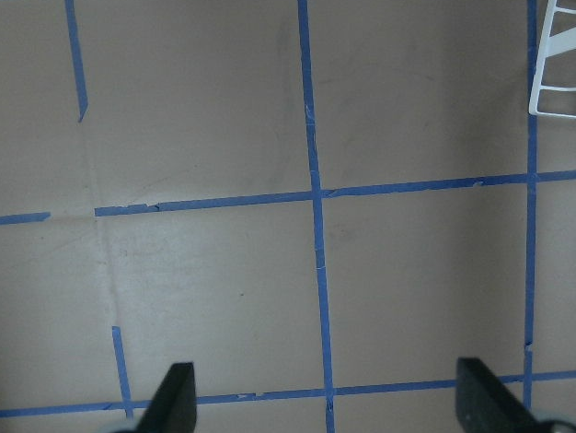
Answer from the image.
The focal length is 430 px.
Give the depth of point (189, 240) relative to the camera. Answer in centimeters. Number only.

48.7

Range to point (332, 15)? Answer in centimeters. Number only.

44.4

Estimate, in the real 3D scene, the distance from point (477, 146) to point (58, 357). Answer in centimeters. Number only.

54.3

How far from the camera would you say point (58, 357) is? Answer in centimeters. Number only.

51.4

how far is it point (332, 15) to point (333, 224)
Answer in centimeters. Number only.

22.1

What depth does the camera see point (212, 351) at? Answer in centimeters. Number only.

51.0

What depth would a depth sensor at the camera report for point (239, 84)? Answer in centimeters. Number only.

45.8

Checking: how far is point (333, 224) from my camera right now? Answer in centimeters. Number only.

48.2

